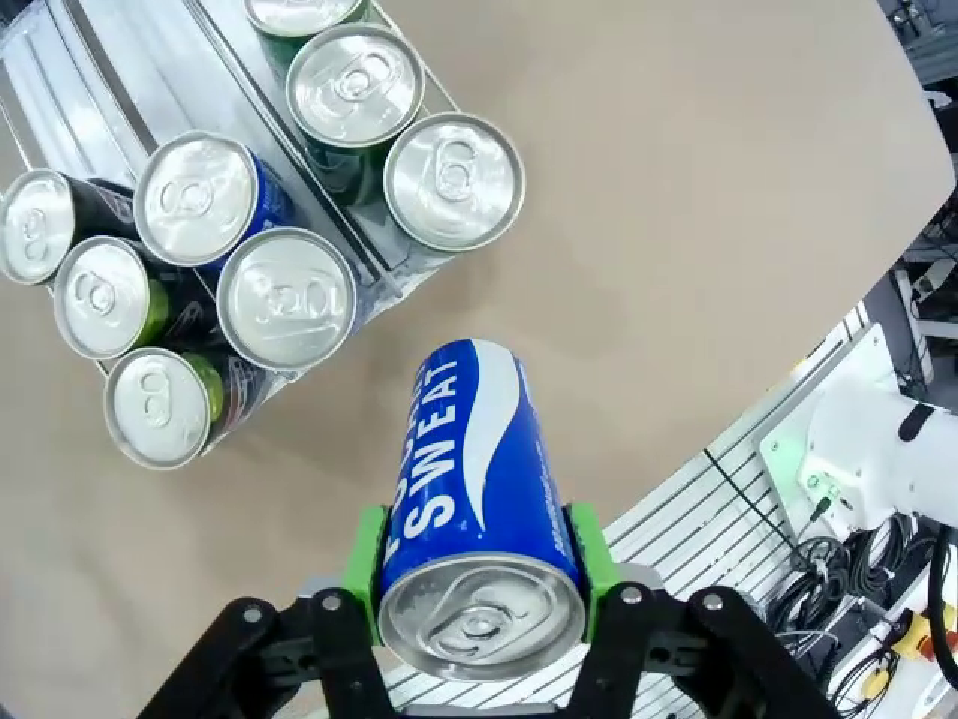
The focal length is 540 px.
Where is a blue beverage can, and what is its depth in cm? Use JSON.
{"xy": [481, 605], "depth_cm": 11.4}
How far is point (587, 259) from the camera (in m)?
0.35
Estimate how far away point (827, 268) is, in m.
0.39
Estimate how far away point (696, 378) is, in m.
0.38
